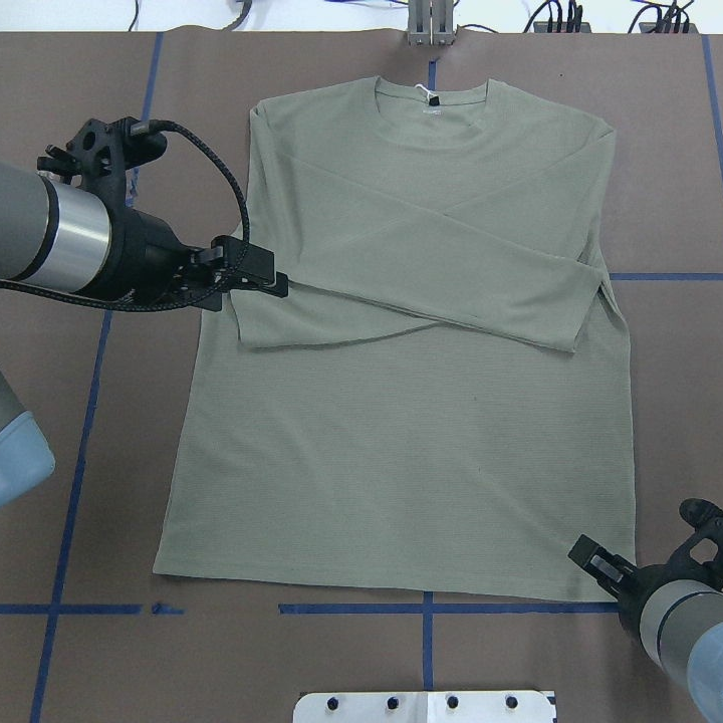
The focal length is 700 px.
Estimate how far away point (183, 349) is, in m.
0.86
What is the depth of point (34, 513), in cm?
78.8
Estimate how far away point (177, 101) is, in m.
0.98
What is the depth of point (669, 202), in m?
0.94
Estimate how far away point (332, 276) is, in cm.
89.1
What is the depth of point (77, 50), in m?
1.03
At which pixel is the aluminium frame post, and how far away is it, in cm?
(430, 22), 98.9 cm
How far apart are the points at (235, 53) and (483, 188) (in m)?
0.43
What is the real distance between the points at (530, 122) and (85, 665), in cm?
85.4
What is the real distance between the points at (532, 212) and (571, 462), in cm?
33.7
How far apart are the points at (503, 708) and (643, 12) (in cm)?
109.0
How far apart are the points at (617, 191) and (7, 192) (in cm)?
72.4
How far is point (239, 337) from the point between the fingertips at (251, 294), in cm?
21.2
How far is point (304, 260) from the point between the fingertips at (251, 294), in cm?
23.9
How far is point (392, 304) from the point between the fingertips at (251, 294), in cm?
24.4
